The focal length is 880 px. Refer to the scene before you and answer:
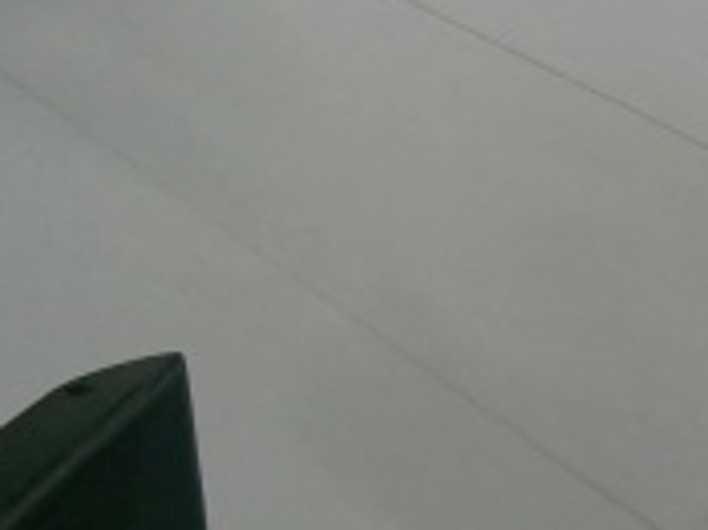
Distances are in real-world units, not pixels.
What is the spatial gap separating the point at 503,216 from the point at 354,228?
0.129ft

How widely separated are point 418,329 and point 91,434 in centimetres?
14.1

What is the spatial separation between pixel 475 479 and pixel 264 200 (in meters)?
0.10

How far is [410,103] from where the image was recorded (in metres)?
0.26

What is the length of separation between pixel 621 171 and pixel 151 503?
170mm

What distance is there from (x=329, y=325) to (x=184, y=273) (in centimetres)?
4.5

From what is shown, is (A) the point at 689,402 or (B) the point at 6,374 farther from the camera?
(B) the point at 6,374

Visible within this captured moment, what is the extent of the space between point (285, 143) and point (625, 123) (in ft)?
0.31

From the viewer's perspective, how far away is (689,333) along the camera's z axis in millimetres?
193

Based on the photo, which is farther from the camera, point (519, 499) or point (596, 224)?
point (596, 224)

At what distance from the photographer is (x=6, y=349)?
244 millimetres

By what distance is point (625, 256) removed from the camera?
20.9 cm

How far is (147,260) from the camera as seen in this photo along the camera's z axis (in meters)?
0.25

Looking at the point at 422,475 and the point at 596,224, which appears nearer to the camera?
the point at 422,475

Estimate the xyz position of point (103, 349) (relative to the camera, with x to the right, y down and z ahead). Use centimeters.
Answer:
(-6.1, 2.2, 23.6)

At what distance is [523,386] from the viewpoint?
198 mm

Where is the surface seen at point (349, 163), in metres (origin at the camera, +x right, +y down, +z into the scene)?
(0.000, -0.027, 0.249)

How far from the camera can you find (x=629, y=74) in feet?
0.79

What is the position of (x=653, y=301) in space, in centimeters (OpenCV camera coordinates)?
(7.1, 0.8, 20.0)

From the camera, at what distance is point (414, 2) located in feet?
0.91

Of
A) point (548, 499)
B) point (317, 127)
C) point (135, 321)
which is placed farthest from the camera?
point (317, 127)

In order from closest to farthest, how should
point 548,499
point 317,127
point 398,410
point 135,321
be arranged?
point 548,499 → point 398,410 → point 135,321 → point 317,127

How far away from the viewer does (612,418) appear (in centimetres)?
18.7
